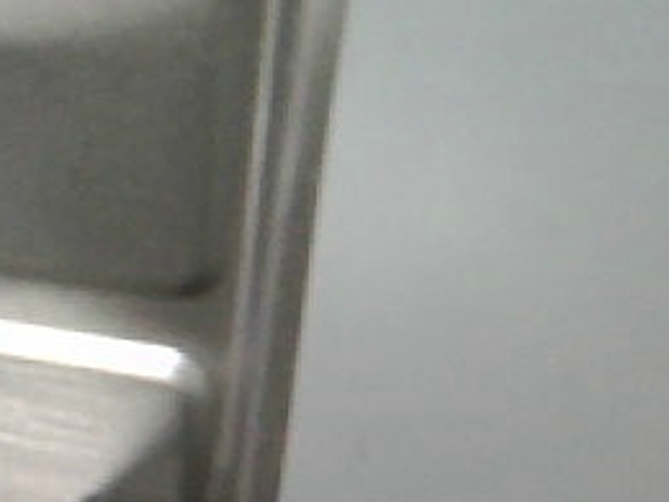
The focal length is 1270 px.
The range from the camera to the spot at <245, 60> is 103 mm.
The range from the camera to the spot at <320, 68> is 101 mm.
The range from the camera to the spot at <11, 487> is 120 mm.
